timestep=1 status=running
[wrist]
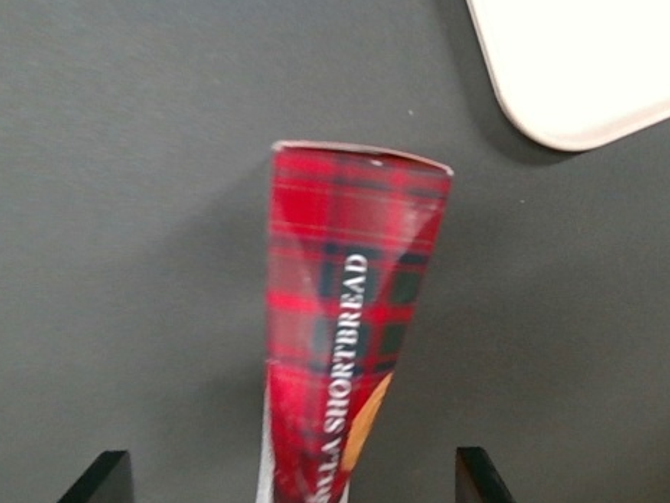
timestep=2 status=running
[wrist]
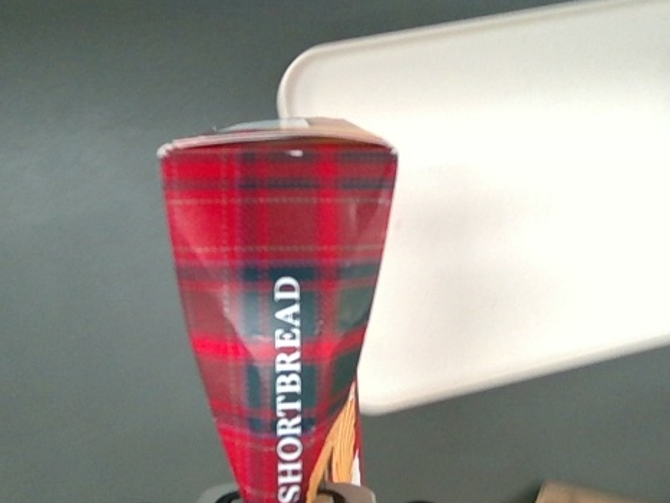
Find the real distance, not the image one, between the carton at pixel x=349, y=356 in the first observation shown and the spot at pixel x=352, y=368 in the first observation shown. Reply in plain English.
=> Straight-line distance, the carton at pixel x=349, y=356 in the first observation shown to the spot at pixel x=352, y=368 in the first observation shown: 0.003 meters.
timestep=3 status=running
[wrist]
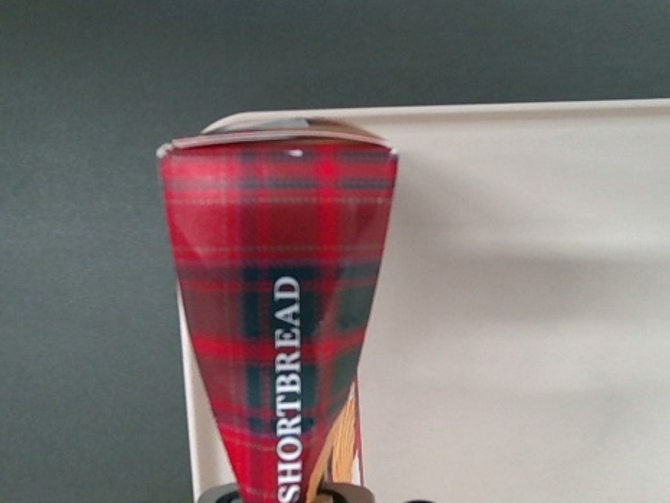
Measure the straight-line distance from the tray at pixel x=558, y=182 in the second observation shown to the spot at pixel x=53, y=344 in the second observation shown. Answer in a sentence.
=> distance from the tray at pixel x=558, y=182 in the second observation shown to the spot at pixel x=53, y=344 in the second observation shown is roughly 0.386 meters
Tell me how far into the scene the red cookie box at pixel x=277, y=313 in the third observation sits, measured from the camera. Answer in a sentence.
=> The depth of the red cookie box at pixel x=277, y=313 in the third observation is 0.097 meters.
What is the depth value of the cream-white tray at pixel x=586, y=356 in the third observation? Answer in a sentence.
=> The cream-white tray at pixel x=586, y=356 in the third observation is at a depth of 0.249 meters.
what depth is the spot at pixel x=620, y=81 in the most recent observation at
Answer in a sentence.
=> Along the camera's viewing axis, the spot at pixel x=620, y=81 in the most recent observation is 0.242 meters out.
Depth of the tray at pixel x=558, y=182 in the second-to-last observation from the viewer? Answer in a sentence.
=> Measured from the camera, the tray at pixel x=558, y=182 in the second-to-last observation is 0.423 meters away.
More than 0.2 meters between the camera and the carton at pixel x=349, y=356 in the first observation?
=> no
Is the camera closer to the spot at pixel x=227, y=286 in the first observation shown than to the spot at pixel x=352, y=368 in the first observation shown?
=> no
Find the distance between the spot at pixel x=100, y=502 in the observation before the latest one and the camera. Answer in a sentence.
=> From where the picture was taken, the spot at pixel x=100, y=502 in the observation before the latest one is about 0.412 meters away.
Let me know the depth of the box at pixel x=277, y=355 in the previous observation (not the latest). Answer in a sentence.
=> Seen from the camera, the box at pixel x=277, y=355 in the previous observation (not the latest) lies at a depth of 0.099 meters.
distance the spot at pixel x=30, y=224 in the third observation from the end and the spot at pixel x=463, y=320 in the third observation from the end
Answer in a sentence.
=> A string stretched from the spot at pixel x=30, y=224 in the third observation from the end to the spot at pixel x=463, y=320 in the third observation from the end would measure 0.178 meters.
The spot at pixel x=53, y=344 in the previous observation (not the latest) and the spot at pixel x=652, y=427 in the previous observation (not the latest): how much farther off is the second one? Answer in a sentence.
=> The spot at pixel x=652, y=427 in the previous observation (not the latest) is more remote from the camera than the spot at pixel x=53, y=344 in the previous observation (not the latest) by 0.083 meters.
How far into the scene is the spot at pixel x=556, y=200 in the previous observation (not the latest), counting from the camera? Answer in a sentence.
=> The distance from the camera to the spot at pixel x=556, y=200 in the previous observation (not the latest) is 0.425 meters.
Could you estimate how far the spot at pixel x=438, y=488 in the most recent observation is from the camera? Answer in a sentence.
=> Along the camera's viewing axis, the spot at pixel x=438, y=488 in the most recent observation is 0.250 meters out.
